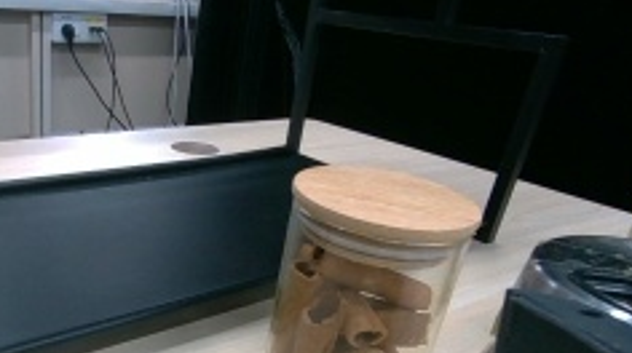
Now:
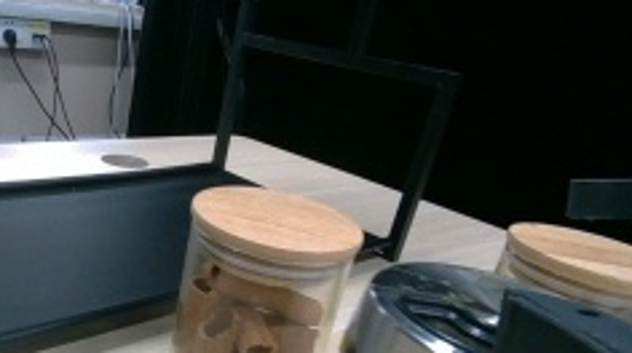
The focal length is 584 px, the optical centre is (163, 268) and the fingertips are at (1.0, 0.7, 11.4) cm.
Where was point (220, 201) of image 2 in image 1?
[322, 181]
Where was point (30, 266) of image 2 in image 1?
[112, 255]
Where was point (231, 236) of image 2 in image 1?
[338, 215]
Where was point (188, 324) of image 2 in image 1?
[290, 310]
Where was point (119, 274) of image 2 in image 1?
[206, 261]
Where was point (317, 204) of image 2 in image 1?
[424, 181]
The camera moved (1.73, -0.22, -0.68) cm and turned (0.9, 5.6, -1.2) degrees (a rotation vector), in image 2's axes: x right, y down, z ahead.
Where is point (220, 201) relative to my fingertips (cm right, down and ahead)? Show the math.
Same point in image 1: (322, 181)
Lens distortion: small
Without the rotation = (322, 181) rotated by (-0.9, -5.6, 1.2) degrees = (263, 195)
Shift in x = 263 - 220 = 43 px
Pixels from centre = 263 - 163 = 100 px
Depth = (focal length · move right - pixels from centre · move ahead) / shift = (584 · 1.73 - 100 · (-0.68)) / 43 = (1010.32 - (-68)) / 43 = 1078.32 / 43 = 25.1 cm
Right of the camera = (x - centre x) · depth / focal length = (220 - 163) · 25.1 / 584 = 2.4 cm
Down from the camera = (y - centre y) · depth / focal length = (201 - 268) · 25.1 / 584 = -2.9 cm
From the fingertips = (right, down, depth) - fingertips = (2.4, -2.9, 25.1) - (1.0, 0.7, 11.4) = (1.4, -3.6, 13.7) cm
Between the fingers? no
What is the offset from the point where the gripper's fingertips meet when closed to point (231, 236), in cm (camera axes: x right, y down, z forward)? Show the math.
Same point in image 1: (338, 215)
Lens distortion: small
Without the rotation = (338, 215) rotated by (-0.9, -5.6, 1.2) degrees = (278, 228)
Shift in x = 278 - 231 = 47 px
Pixels from centre = 278 - 163 = 115 px
Depth = (focal length · move right - pixels from centre · move ahead) / shift = (584 · 1.73 - 115 · (-0.68)) / 47 = (1010.32 - (-78.2)) / 47 = 1088.52 / 47 = 23.2 cm
Right of the camera = (x - centre x) · depth / focal length = (231 - 163) · 23.2 / 584 = 2.7 cm
Down from the camera = (y - centre y) · depth / focal length = (236 - 268) · 23.2 / 584 = -1.3 cm
From the fingertips = (right, down, depth) - fingertips = (2.7, -1.3, 23.2) - (1.0, 0.7, 11.4) = (1.7, -2.0, 11.8) cm
Between the fingers? no
